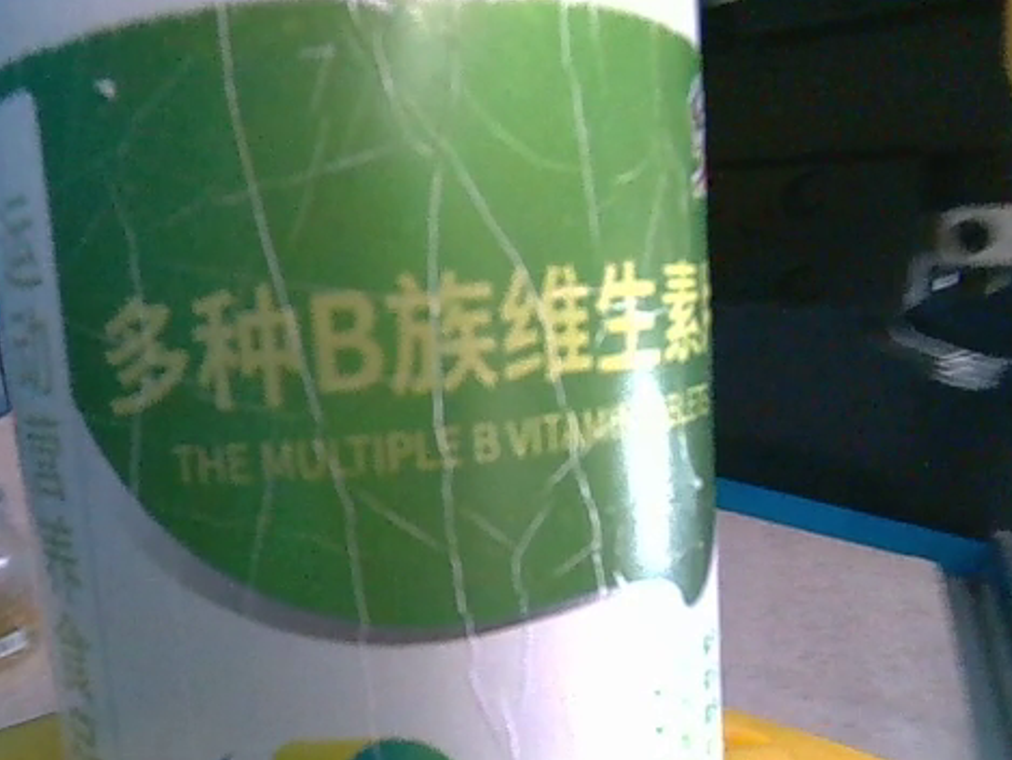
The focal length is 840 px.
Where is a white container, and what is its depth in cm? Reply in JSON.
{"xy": [346, 184], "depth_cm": 4.1}
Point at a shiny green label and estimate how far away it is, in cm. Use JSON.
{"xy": [385, 270], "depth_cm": 4.2}
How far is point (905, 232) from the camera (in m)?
0.129
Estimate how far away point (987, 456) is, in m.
0.583
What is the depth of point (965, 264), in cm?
13.2
